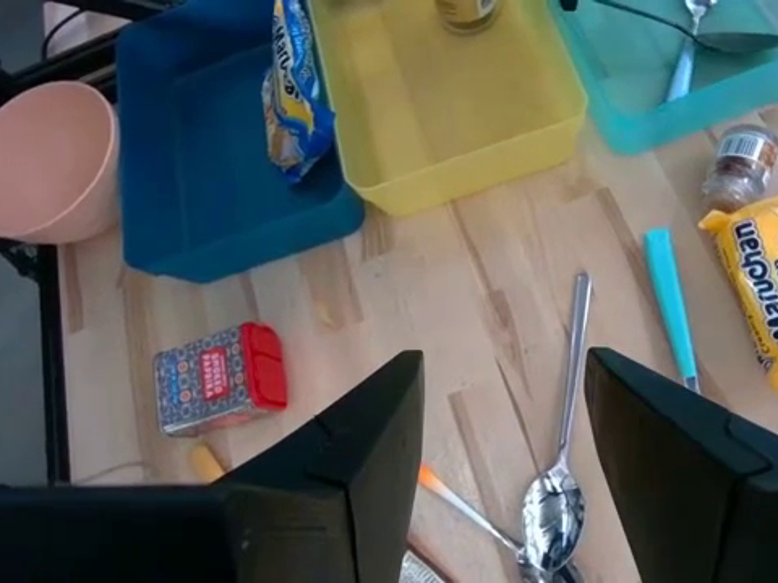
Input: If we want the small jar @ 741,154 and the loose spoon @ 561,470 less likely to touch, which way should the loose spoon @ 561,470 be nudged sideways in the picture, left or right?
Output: Left.
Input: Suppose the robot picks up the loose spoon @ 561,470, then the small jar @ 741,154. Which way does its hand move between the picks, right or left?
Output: Right.
